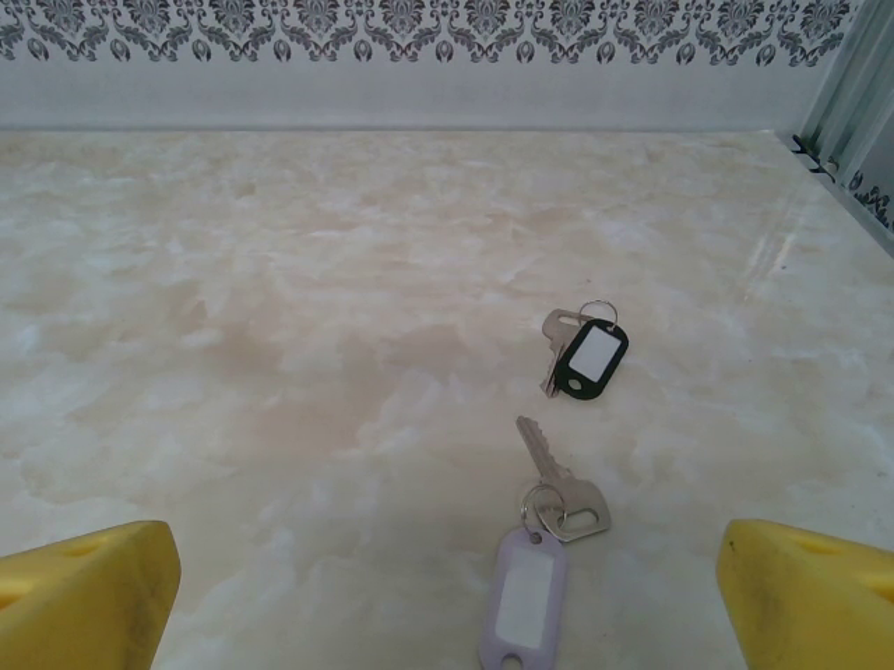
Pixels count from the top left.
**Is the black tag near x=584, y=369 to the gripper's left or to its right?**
Right

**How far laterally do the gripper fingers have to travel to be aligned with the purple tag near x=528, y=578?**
Right by 2.6 centimeters

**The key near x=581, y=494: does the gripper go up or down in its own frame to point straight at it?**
Down

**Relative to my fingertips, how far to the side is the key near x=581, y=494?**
Right by 4.8 centimeters

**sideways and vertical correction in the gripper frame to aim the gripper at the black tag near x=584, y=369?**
Right by 5.9 centimeters; down by 4.1 centimeters

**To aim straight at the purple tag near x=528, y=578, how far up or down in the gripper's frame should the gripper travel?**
Down by 7.3 centimeters

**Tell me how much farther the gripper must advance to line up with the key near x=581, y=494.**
8.5 centimeters

